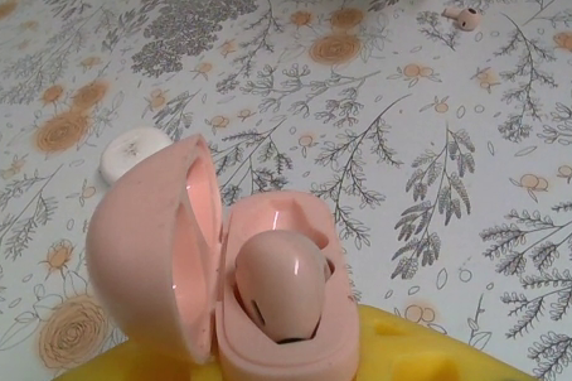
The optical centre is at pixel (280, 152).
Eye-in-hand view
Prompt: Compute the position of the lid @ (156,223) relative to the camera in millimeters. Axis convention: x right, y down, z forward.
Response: (-17, 10, 67)

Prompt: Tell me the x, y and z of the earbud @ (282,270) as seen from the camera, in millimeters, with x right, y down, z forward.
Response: (0, 16, 67)

